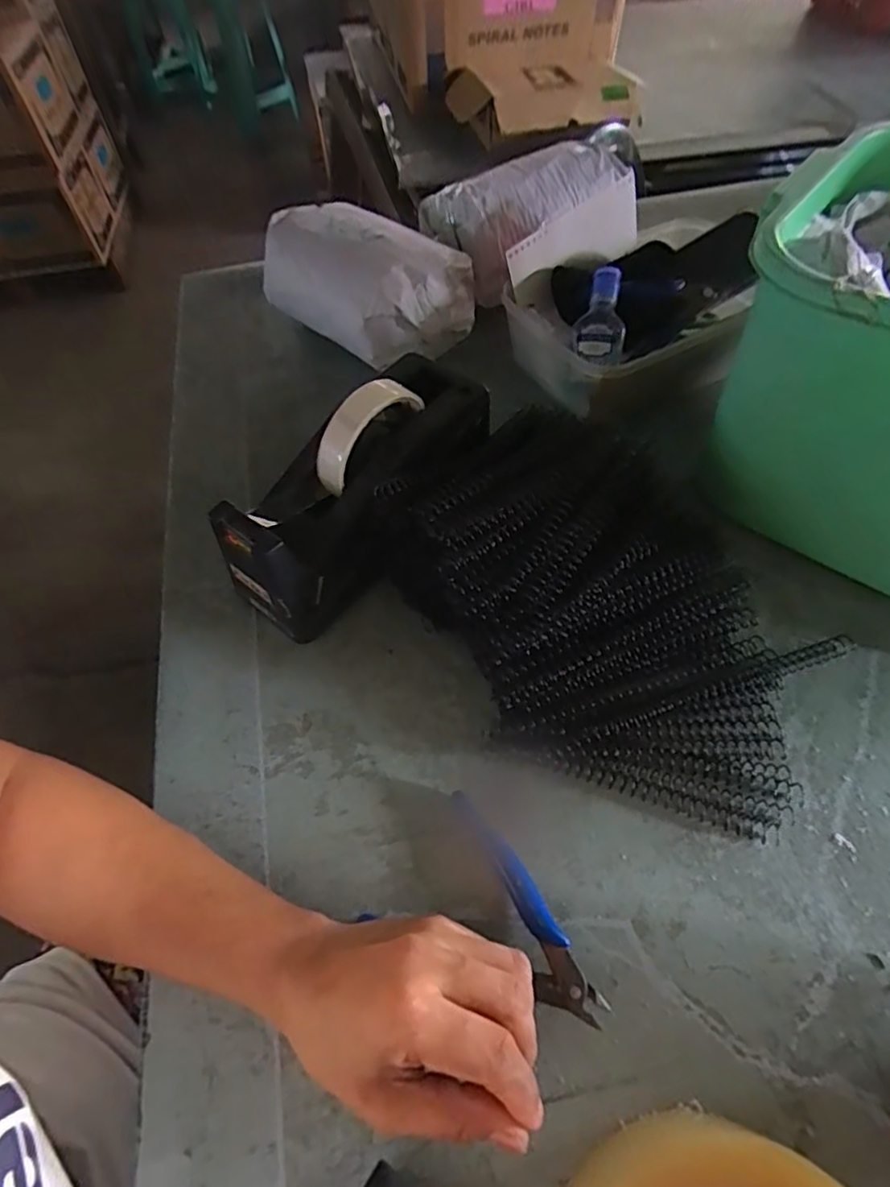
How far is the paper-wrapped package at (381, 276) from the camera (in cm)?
58.4
